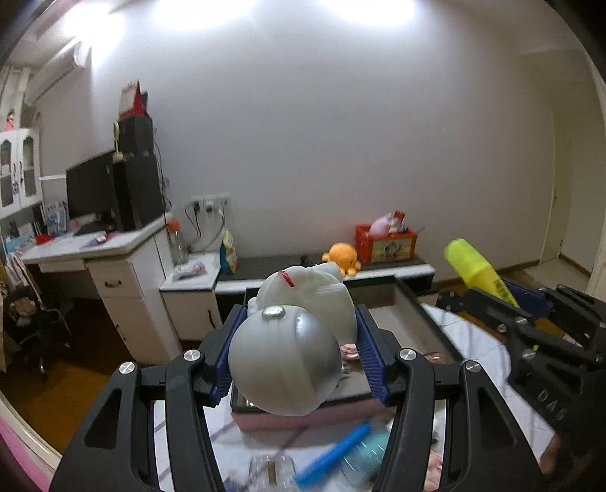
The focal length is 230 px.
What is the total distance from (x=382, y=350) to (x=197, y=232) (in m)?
1.381

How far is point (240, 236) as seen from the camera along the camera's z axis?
1354 millimetres

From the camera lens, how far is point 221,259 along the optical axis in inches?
46.68

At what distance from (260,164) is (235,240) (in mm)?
472

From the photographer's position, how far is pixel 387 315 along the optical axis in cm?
38.8

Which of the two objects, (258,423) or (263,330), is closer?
(263,330)

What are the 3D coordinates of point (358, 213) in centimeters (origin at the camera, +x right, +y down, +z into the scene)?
(36.7, -21.7, 136.6)

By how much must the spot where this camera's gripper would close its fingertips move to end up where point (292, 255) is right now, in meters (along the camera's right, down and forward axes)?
(-0.027, 0.002, 1.268)

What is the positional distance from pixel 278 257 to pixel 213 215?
0.459m

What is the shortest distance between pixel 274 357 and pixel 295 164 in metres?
1.263

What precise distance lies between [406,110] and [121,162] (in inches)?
63.03

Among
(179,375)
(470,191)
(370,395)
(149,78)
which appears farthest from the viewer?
(470,191)

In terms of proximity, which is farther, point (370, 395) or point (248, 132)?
point (248, 132)

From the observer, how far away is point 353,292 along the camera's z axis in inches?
16.22

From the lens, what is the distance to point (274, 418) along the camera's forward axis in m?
0.193

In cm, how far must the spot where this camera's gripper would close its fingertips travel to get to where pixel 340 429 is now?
19.1

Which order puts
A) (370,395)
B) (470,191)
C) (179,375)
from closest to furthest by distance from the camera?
(179,375), (370,395), (470,191)

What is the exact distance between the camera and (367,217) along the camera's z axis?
138.0cm

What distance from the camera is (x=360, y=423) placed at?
0.681ft

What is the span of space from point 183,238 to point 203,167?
42.6 cm

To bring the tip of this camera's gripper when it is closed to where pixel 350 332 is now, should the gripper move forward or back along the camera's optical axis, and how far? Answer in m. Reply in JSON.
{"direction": "back", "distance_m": 0.032}

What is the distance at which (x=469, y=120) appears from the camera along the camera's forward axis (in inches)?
45.98

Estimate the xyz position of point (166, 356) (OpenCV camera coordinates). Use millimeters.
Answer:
(-696, 569, 1004)

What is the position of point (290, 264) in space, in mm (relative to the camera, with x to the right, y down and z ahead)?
(-40, 84, 1285)

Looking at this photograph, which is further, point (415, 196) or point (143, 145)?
point (415, 196)

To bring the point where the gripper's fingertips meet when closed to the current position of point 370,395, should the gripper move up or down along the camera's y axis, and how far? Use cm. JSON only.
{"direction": "down", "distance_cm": 11.5}

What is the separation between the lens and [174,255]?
1.207m
